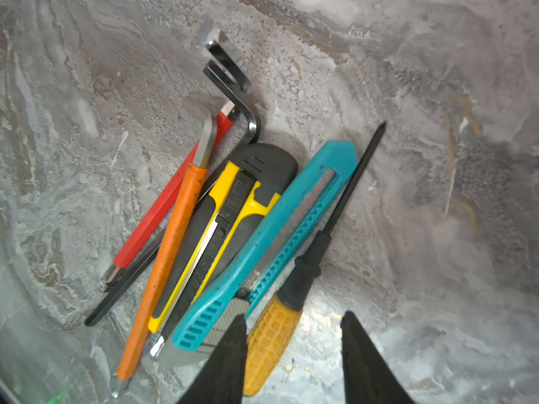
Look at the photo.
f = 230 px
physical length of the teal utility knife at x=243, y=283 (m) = 0.156
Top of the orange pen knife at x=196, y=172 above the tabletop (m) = 0.019
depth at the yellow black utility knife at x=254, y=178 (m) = 0.127
